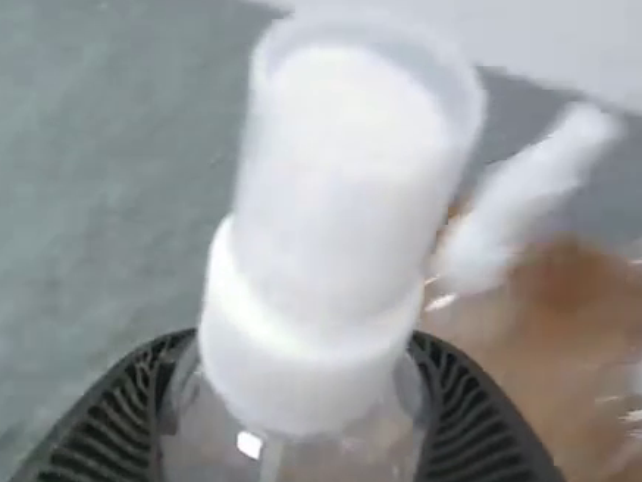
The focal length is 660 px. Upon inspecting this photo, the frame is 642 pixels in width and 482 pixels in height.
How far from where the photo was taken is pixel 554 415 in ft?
1.059

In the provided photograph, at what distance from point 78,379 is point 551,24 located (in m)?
0.365

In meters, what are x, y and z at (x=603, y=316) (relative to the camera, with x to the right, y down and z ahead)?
(0.150, 0.040, 0.353)

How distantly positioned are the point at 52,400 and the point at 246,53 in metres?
0.273

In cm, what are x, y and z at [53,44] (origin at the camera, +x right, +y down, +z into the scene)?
(-19.3, -14.1, 47.6)

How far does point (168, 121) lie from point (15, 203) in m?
0.106

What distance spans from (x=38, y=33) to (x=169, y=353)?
1.486 feet

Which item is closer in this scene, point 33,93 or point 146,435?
point 146,435

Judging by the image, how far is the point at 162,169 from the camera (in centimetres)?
40.9

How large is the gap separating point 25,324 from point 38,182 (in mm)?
97

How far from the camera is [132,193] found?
15.63 inches

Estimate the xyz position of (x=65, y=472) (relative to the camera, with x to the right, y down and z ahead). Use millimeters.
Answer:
(-31, 28, 82)

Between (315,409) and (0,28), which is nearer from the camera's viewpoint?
(315,409)

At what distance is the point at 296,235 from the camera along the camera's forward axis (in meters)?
0.076

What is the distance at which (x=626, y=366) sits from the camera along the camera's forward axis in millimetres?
337

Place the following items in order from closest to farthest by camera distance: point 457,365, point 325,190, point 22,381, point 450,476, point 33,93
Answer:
point 325,190 → point 450,476 → point 457,365 → point 22,381 → point 33,93

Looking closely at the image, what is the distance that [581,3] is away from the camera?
42.2 centimetres

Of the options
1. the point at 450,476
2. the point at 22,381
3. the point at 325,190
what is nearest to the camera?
the point at 325,190

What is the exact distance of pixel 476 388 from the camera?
0.108m

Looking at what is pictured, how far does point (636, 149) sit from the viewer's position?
1.428ft

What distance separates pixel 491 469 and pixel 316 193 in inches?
1.86

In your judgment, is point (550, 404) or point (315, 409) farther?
point (550, 404)

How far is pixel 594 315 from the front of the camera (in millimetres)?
354
